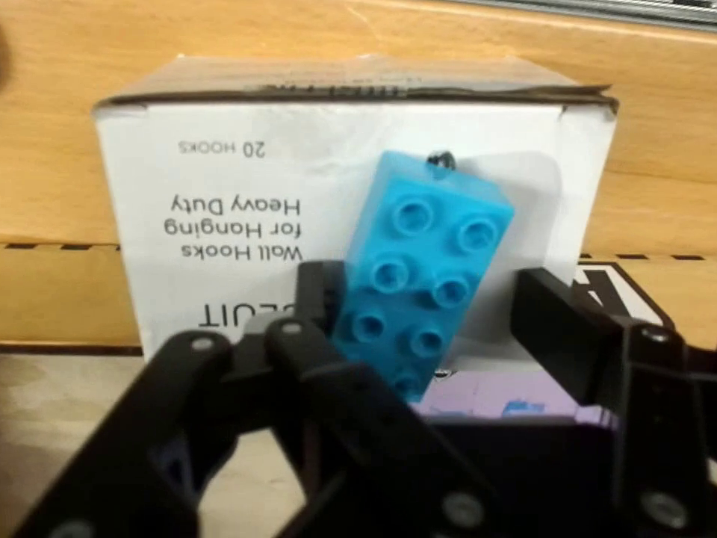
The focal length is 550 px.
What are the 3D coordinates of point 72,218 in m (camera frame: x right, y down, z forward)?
(-0.137, -0.024, 0.256)

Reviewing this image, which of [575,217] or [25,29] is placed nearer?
[575,217]

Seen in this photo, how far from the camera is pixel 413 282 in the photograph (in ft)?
0.48

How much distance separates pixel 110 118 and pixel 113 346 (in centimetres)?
9.8

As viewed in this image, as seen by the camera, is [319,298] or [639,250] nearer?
[319,298]

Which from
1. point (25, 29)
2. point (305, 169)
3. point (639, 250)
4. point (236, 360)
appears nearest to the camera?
point (236, 360)

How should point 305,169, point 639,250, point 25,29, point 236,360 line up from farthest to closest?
point 639,250 → point 25,29 → point 305,169 → point 236,360

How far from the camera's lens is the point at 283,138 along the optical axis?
0.490 ft

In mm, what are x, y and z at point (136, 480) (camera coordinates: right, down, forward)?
(-32, 31, 77)

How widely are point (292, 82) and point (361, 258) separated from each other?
0.207 feet

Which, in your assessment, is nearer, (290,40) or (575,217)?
(575,217)

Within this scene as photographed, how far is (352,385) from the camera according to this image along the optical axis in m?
0.09

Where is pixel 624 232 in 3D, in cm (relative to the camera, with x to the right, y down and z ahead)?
(13.1, -1.8, 27.9)

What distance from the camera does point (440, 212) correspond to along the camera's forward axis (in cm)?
13.8

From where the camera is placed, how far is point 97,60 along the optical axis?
0.734ft

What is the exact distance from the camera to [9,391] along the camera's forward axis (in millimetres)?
298

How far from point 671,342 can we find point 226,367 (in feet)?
0.31

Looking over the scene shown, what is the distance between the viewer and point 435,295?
0.477ft

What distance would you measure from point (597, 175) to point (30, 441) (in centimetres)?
33.3

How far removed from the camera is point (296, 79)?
0.17m

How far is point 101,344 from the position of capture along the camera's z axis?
20.5 cm

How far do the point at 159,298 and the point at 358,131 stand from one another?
0.267ft

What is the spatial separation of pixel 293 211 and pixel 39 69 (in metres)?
0.15
